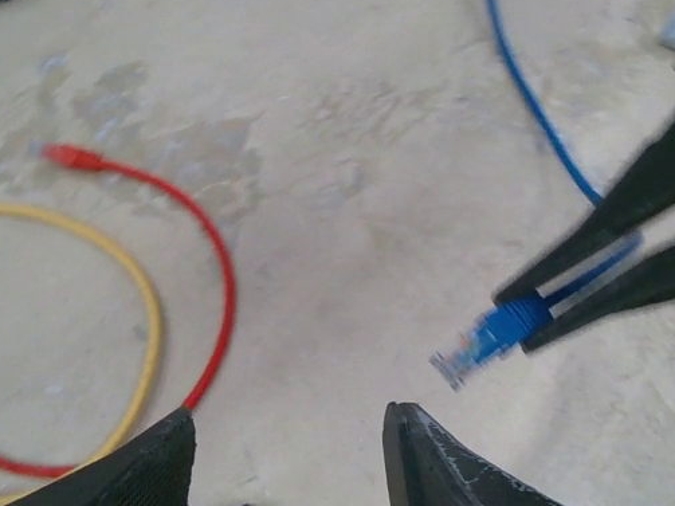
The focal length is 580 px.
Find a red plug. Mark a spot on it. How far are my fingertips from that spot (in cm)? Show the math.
Where the fingertips would meet: at (298, 412), depth: about 14.8 cm
Red plug: at (73, 157), depth: about 34.8 cm
Ahead = object depth - fingertip depth = 34.8 - 14.8 = 20.0 cm
Right of the fingertips: about -14.8 cm
Down from the fingertips: about -12.1 cm
Total distance = sqrt(ahead^2 + right^2 + down^2) = sqrt(20.0^2 + (-14.8)^2 + (-12.1)^2) = 27.7 cm
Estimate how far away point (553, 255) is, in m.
0.165
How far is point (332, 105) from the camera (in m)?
0.388
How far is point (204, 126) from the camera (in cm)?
37.4
